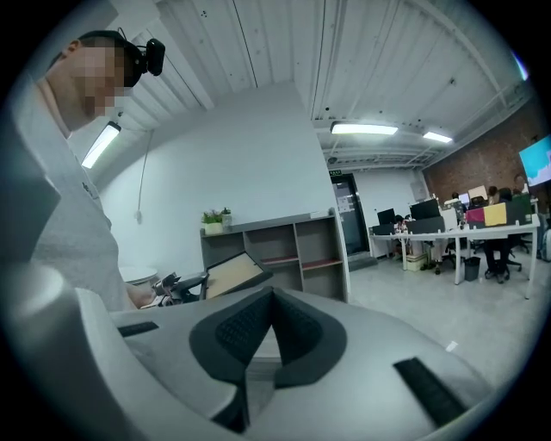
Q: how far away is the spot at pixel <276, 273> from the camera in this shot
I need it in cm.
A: Close to 81.7cm.
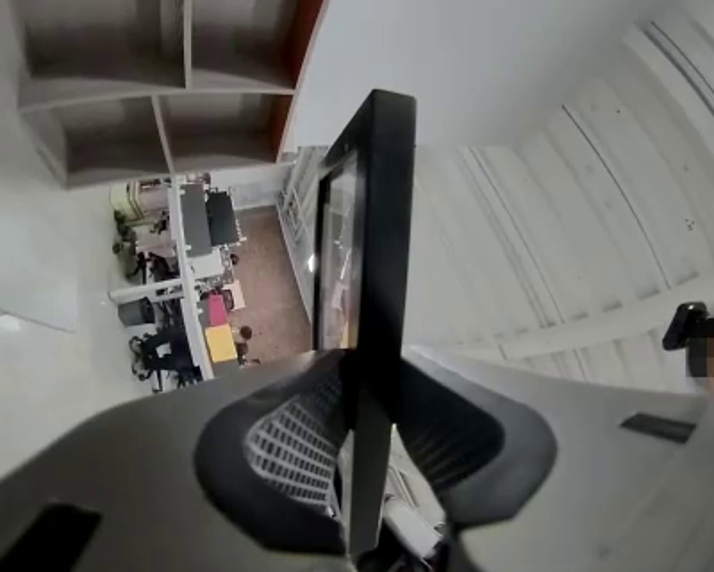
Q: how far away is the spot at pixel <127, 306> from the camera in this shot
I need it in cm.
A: Close to 205.4cm.
